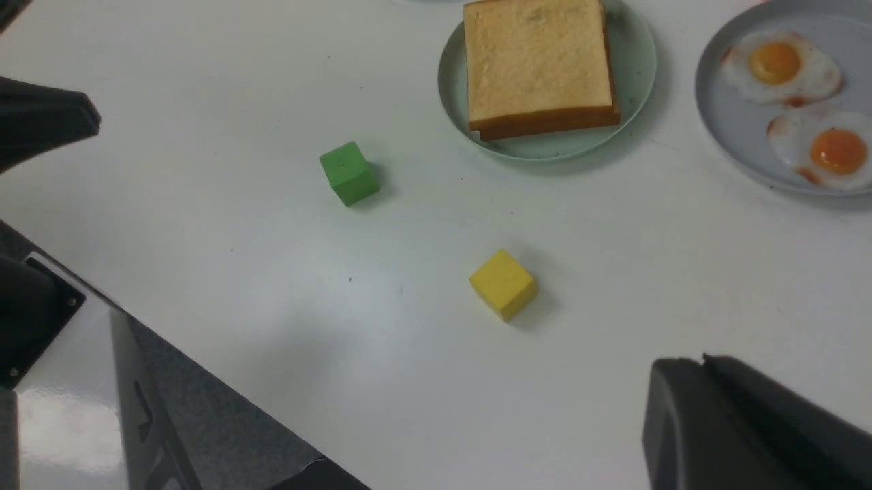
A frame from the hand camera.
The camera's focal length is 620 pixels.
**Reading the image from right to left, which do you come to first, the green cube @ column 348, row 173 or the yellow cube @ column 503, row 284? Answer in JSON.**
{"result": "the yellow cube"}

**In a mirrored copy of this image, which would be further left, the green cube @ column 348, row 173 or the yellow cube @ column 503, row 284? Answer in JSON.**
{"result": "the yellow cube"}

